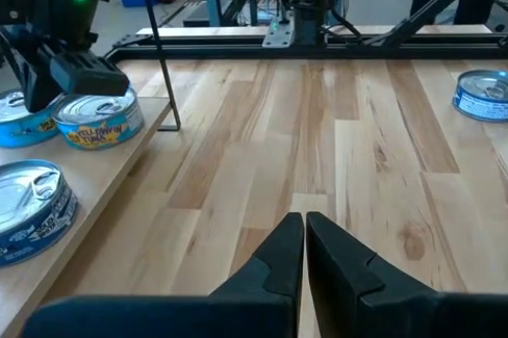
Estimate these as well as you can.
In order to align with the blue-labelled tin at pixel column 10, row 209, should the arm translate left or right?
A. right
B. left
B.
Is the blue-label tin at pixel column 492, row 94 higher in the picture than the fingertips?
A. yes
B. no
A.
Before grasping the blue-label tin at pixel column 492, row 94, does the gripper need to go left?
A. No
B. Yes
A.
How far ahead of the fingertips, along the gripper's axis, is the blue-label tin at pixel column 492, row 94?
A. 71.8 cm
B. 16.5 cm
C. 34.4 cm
C.
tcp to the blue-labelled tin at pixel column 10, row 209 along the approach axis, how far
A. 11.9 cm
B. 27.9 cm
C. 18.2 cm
A.
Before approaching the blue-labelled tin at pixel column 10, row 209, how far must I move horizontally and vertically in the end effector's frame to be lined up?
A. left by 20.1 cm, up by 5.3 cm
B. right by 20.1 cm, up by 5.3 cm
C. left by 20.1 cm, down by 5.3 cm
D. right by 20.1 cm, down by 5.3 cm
C.
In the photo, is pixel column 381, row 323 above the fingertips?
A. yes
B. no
B.
